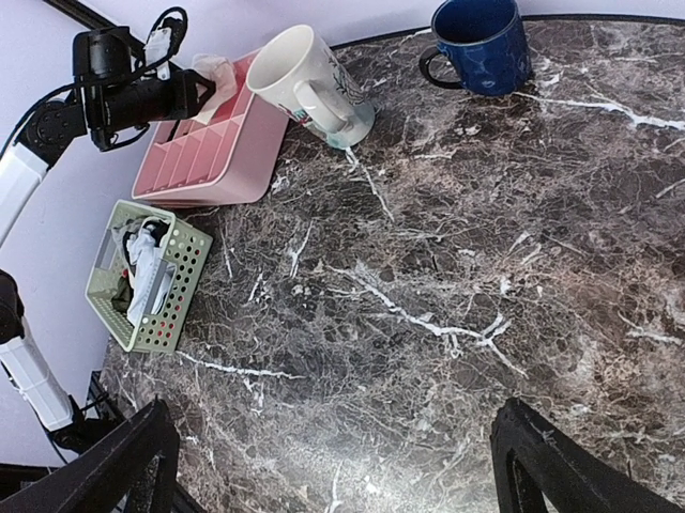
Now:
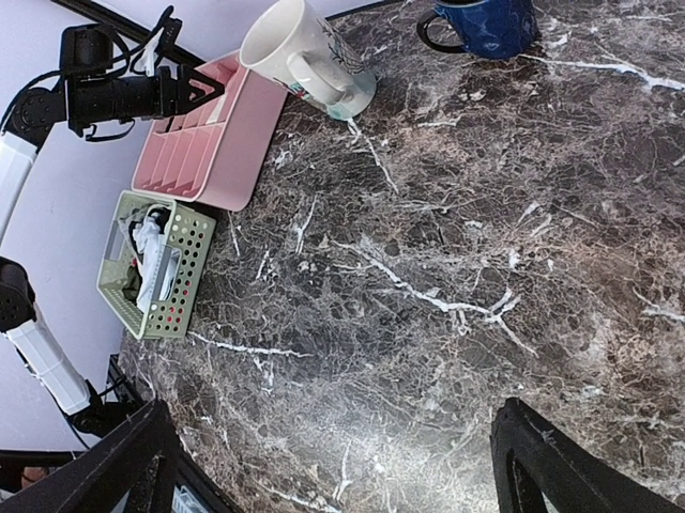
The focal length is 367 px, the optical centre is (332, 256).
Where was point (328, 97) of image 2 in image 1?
[331, 126]
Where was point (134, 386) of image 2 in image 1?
[116, 404]
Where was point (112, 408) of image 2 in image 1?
[94, 426]
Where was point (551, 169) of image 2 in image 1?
[541, 201]
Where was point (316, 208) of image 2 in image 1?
[311, 234]
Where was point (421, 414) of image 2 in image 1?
[413, 434]
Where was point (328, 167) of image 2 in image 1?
[324, 194]
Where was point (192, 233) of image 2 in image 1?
[188, 249]
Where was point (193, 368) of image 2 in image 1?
[179, 387]
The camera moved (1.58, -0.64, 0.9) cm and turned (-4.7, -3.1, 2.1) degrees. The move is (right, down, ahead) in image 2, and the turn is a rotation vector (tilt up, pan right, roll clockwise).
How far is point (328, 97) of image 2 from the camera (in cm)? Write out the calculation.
Same point in image 1: (331, 126)
Lens distortion: too large to triangulate
Depth ≈ 31.0 cm
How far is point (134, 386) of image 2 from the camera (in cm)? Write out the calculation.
Same point in image 1: (116, 404)
Lens distortion: too large to triangulate
Depth ≈ 63.0 cm
